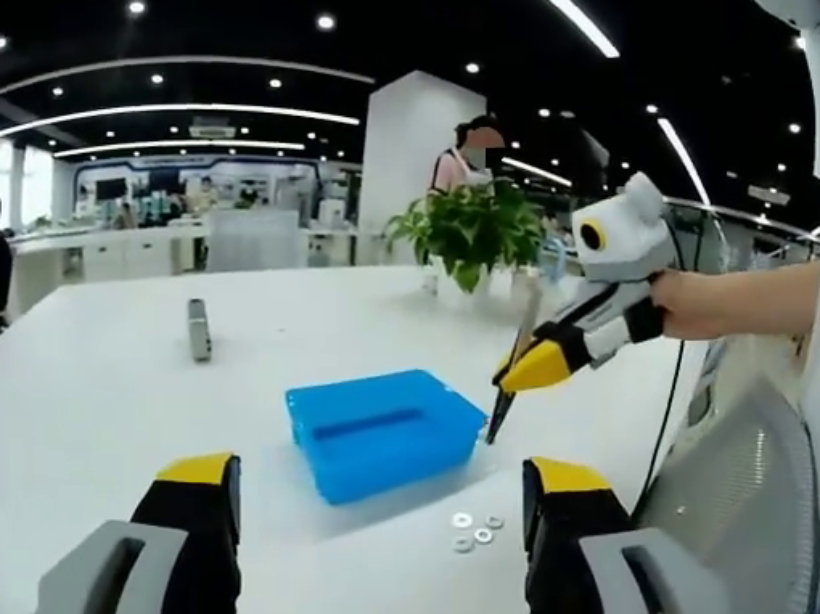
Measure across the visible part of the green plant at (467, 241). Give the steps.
Actual size ≈ 20.5 cm
Opposite edges: (445, 193), (482, 272)
Apparent size = √((482 − 445)² + (272 − 193)²) = 87 px
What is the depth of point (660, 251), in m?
0.19
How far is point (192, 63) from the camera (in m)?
2.65
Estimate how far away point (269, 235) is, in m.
1.66
